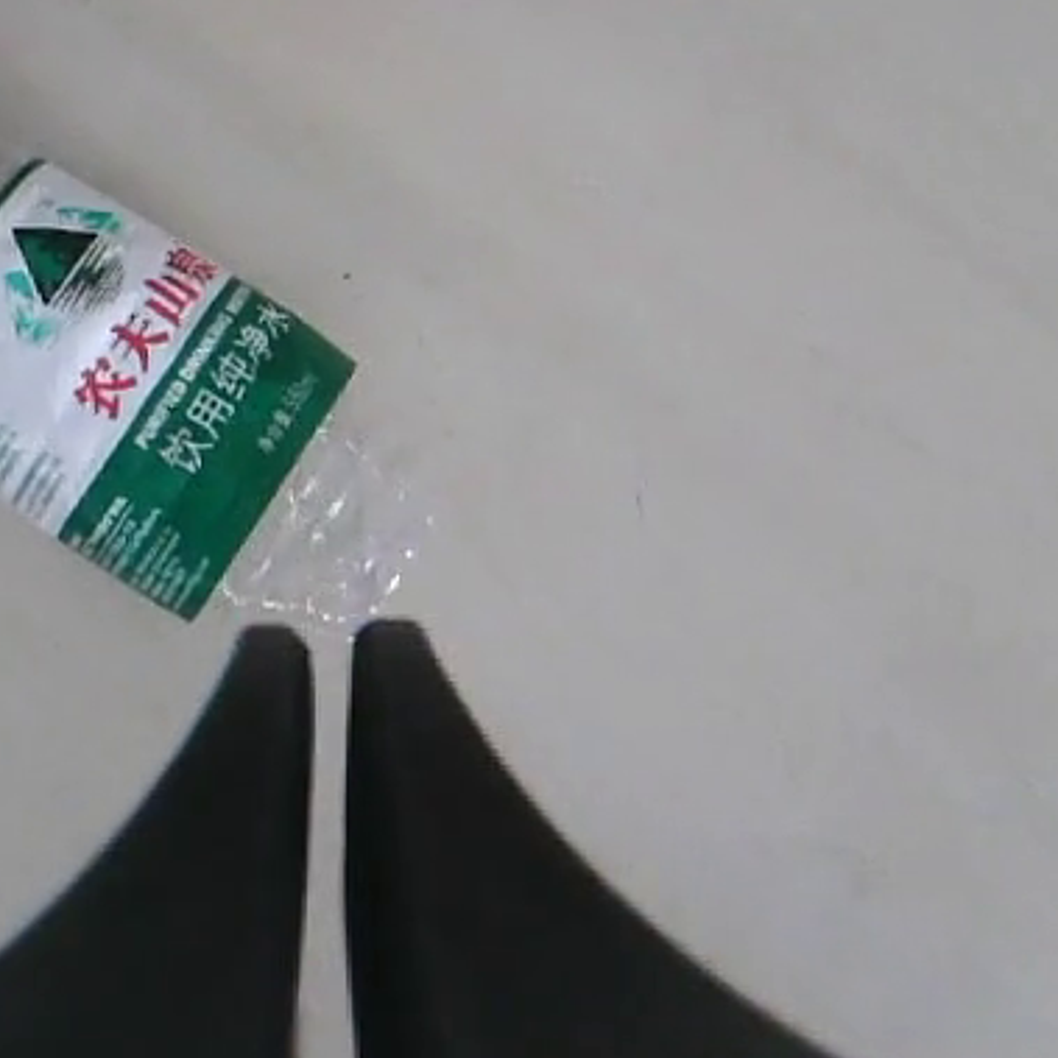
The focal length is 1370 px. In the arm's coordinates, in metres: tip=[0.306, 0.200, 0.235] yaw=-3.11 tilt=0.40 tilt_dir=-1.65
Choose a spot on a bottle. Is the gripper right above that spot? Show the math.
Bottle: at (26, 328)
Spot straight below the gripper: (278, 517)
Gap right in the image ≈ -0.058 m
Gap up in the image ≈ 0.045 m
Image right, in the arm's axes = (cos(yaw), sin(yaw)) = (cos(-3.11), sin(-3.11)) = (-1.000, -0.032)
Image up, in the arm's axes = (-sin(yaw), cos(yaw)) = (0.032, -1.000)
Move = gap right × image right + gap up × image up = -0.058 × (-1.000, -0.032) + 0.045 × (0.032, -1.000) = (0.059, -0.043) m
Target = tip + move = (0.306, 0.200) + (0.059, -0.043) = (0.365, 0.157) m
Length of the move = √(0.059² + (-0.043)²) = 0.073 m
Lined up (within 0.02 m)? 0.073 ≥ 0.02, so no
